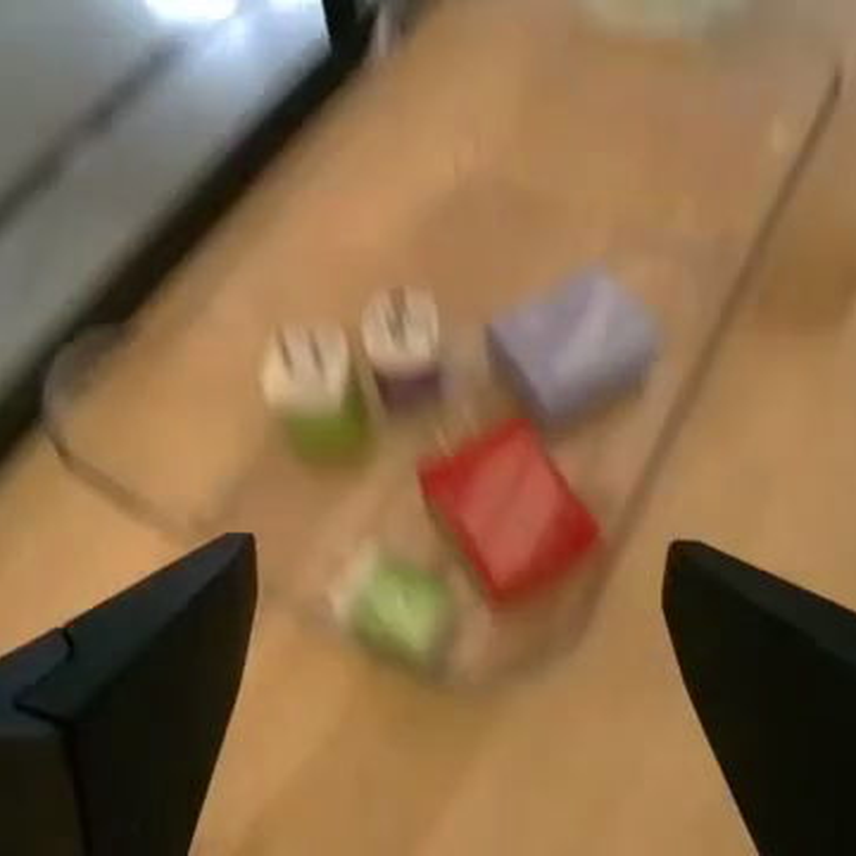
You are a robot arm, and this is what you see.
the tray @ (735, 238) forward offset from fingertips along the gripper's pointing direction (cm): 27.4
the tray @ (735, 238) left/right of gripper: right
